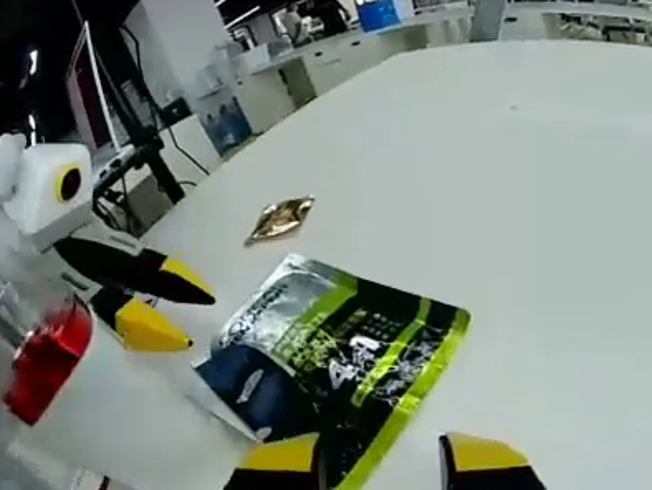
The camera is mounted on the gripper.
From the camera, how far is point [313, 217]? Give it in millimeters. 317 mm.
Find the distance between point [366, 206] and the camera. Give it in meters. 0.295 m.
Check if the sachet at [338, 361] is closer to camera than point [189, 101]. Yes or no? Yes.
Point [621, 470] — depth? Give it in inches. 2.9 in.
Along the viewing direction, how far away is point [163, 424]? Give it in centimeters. 19.7 cm.
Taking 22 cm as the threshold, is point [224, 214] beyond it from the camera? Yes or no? Yes.
